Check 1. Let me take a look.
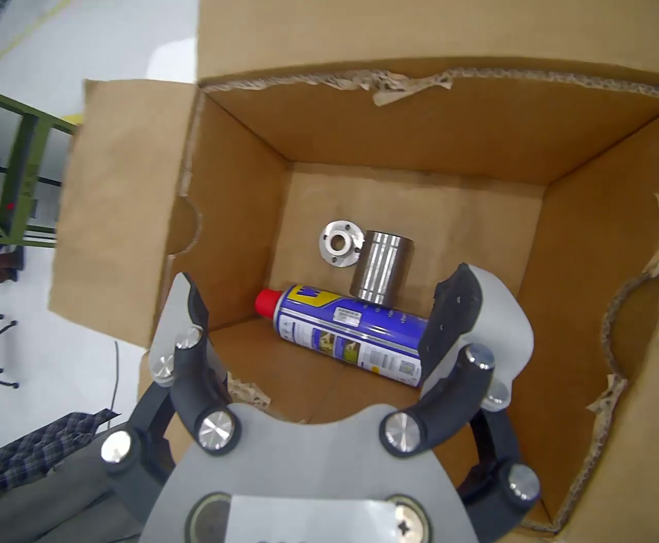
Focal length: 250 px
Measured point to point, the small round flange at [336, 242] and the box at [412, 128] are 14.8 centimetres apart.
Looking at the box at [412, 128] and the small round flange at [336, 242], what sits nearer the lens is the box.
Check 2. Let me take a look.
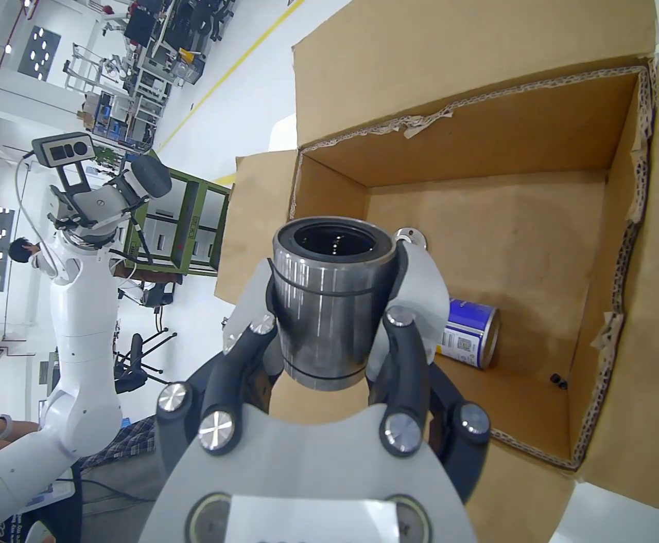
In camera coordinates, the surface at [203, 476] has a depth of 5.0 centimetres.
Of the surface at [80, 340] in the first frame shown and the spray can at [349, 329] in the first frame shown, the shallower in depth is the spray can at [349, 329] in the first frame shown.
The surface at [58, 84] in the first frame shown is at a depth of 179.1 centimetres.
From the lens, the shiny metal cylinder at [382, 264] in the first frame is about 24.0 centimetres away.
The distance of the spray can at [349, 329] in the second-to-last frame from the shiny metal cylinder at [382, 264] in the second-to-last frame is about 7.1 centimetres.
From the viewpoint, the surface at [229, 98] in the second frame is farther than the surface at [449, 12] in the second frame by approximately 251.9 centimetres.
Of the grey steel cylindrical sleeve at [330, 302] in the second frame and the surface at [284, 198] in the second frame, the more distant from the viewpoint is the surface at [284, 198] in the second frame.
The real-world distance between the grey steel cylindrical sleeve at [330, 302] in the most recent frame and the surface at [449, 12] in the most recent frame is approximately 23.5 centimetres.
